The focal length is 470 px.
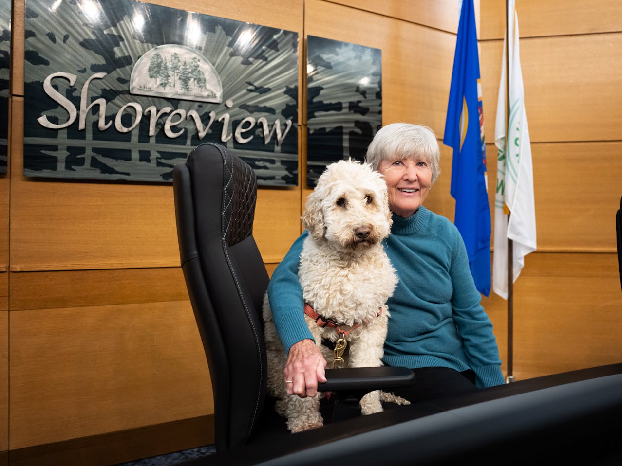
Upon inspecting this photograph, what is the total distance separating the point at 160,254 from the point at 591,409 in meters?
2.12

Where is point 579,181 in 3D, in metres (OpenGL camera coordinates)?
(1.88, 0.36, -3.27)

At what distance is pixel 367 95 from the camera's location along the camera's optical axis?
9.69 ft

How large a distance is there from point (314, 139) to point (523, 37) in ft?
5.85

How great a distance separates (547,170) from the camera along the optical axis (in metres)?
3.30

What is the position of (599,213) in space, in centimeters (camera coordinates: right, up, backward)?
(200, 14, -324)

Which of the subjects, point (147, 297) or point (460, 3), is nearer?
point (147, 297)

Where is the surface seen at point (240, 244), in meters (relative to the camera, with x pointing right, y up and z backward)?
(-0.19, -0.03, -1.25)

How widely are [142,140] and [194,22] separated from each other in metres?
0.70

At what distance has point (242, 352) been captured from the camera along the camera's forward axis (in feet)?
3.33

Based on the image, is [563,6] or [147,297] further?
[563,6]

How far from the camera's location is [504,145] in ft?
10.1

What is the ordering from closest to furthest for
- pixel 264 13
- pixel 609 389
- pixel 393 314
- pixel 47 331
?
pixel 609 389 < pixel 393 314 < pixel 47 331 < pixel 264 13

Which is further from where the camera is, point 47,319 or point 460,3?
point 460,3

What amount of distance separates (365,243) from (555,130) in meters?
2.73

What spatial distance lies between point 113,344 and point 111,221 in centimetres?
63

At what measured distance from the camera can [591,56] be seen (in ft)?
10.7

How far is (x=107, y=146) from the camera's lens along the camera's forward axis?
2327 millimetres

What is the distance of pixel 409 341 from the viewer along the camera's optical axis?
1.44 meters

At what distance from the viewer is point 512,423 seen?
0.77 metres

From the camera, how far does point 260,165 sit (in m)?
2.68

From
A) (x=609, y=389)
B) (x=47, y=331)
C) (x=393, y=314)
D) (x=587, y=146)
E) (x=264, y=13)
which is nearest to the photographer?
(x=609, y=389)

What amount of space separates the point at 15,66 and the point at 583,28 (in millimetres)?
3501
